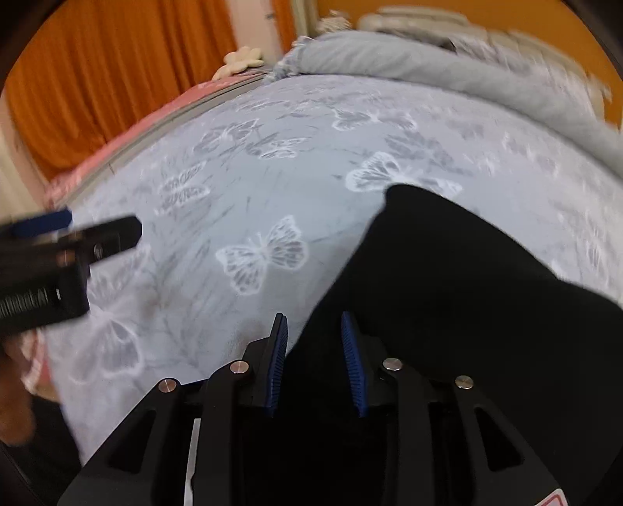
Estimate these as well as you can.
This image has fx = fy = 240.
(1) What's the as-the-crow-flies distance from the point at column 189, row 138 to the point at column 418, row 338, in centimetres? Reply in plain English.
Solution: Between the point at column 189, row 138 and the point at column 418, row 338, the distance is 56.0 centimetres.
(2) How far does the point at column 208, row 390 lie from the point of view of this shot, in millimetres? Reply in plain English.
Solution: The point at column 208, row 390 appears at a camera distance of 62 millimetres.
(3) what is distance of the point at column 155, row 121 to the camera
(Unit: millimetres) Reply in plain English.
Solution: The distance from the camera to the point at column 155, row 121 is 1069 millimetres.
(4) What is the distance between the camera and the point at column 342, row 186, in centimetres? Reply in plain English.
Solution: The point at column 342, row 186 has a depth from the camera of 22.7 centimetres.
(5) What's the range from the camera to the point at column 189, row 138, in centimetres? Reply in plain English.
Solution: Seen from the camera, the point at column 189, row 138 lies at a depth of 43.7 centimetres.
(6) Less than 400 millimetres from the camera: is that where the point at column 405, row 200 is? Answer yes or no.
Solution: Yes
